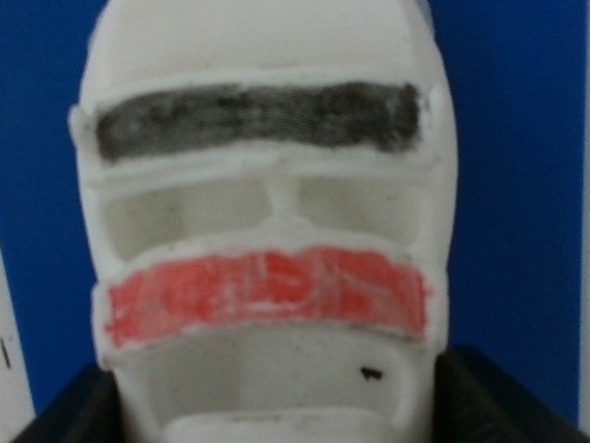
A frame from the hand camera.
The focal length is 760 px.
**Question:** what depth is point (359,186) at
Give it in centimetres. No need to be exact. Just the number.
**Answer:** 10

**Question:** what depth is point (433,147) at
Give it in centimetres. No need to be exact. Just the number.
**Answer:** 10

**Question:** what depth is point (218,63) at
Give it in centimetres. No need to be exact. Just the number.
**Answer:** 10

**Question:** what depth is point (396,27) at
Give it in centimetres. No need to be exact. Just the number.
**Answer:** 10

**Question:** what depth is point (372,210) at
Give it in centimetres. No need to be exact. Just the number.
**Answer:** 10

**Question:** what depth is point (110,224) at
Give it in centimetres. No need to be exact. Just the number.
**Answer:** 10

